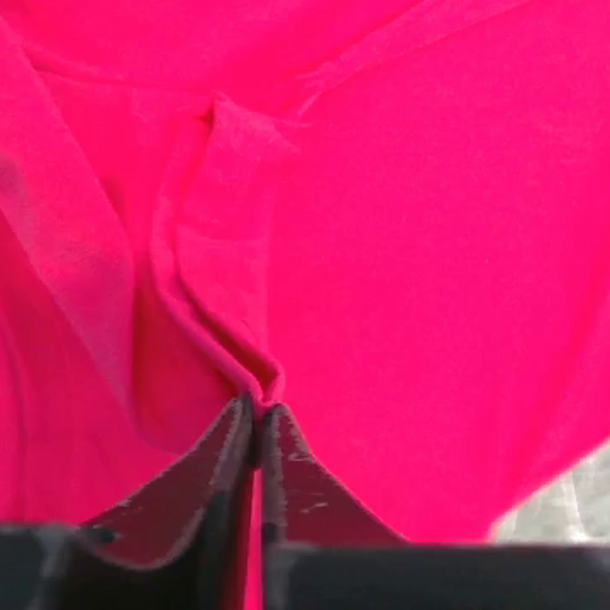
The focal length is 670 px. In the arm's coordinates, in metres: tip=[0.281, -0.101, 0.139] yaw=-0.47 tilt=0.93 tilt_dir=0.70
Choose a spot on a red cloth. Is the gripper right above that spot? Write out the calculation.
Red cloth: pixel (454, 180)
Where the gripper would land: (150, 376)
Gap right in the picture ≈ 0.161 m
Gap up in the picture ≈ 0.086 m
Picture right, in the arm's axes = (cos(yaw), sin(yaw)) = (cos(-0.47), sin(-0.47)) = (0.892, -0.453)
Picture up, in the arm's axes = (-sin(yaw), cos(yaw)) = (0.453, 0.892)
Move = gap right · picture right + gap up · picture up = 0.161 · (0.892, -0.453) + 0.086 · (0.453, 0.892) = (0.183, 0.004) m
Target = tip + move = (0.281, -0.101) + (0.183, 0.004) = (0.464, -0.097) m
Length of the move = √(0.183² + 0.004²) = 0.183 m
Lined up (within 0.02 m)? 0.183 ≥ 0.02, so no
